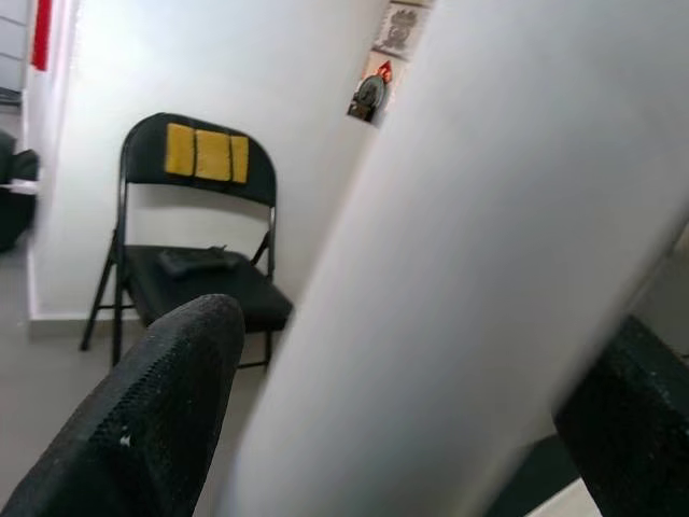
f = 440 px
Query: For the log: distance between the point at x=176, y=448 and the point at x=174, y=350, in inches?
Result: 0.6 inches.
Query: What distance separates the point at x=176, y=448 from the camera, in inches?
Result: 2.7 inches.
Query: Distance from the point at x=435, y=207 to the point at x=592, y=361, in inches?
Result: 1.5 inches.
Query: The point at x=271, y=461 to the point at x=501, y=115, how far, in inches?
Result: 2.5 inches.
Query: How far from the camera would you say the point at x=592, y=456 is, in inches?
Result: 2.9 inches.
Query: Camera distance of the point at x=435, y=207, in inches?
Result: 2.4 inches.
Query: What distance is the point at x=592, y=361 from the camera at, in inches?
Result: 2.8 inches.
